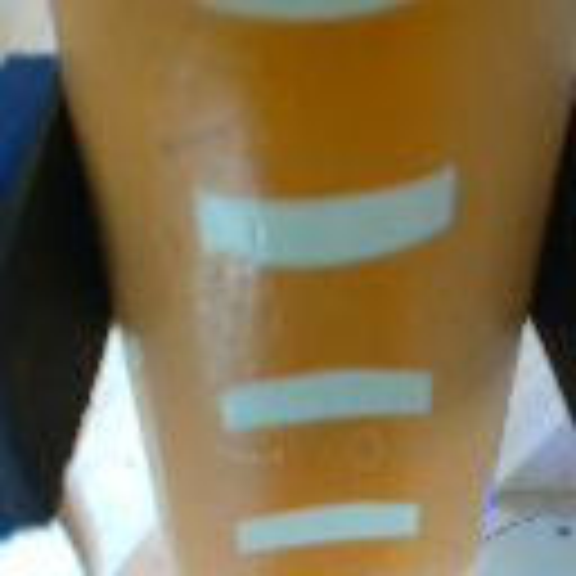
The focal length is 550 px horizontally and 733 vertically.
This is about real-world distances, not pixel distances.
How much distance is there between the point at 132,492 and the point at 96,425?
49 millimetres

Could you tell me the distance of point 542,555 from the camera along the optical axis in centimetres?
39.0

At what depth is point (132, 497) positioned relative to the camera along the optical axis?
389 millimetres

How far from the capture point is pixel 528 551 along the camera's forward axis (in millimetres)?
394

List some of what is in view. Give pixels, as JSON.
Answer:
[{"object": "bread", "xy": [317, 294]}]

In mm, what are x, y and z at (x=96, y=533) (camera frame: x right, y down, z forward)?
(-136, 131, 397)

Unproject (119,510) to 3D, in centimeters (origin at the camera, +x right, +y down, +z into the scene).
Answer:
(-11.9, 11.8, 39.2)

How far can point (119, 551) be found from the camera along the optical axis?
0.40 metres

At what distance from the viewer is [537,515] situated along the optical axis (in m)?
0.40

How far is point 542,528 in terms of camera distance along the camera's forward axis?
1.310ft

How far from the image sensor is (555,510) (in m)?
0.40

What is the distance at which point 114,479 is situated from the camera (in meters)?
0.38
